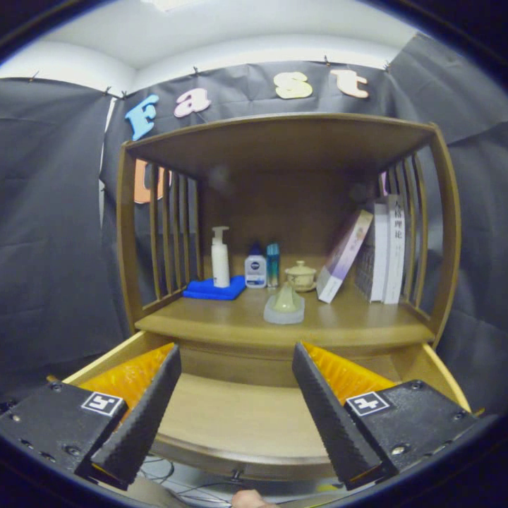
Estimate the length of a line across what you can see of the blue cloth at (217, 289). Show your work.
True size ≈ 16.4 cm
Edge pixels: (183, 293), (245, 286)
Apparent size = √((245 − 183)² + (293 − 286)²) = 62 px
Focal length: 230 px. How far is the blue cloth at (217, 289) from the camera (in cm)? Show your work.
Distance from the camera = focal length × true size / apparent size = 230 × 16.4 / 62 = 60.8 cm
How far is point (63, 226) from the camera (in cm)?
85.5
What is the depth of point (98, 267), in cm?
107.1
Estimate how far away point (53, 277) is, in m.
0.816
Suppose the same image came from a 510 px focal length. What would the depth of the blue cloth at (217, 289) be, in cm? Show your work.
Distance from the camera = focal length × true size / apparent size = 510 × 16.4 / 62 = 134.9 cm
